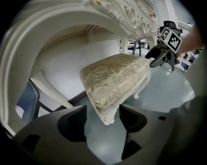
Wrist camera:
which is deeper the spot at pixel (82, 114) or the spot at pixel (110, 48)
The spot at pixel (110, 48), by depth.
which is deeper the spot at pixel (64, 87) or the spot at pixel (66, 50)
The spot at pixel (64, 87), by depth.
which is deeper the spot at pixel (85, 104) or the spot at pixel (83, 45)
The spot at pixel (85, 104), by depth.
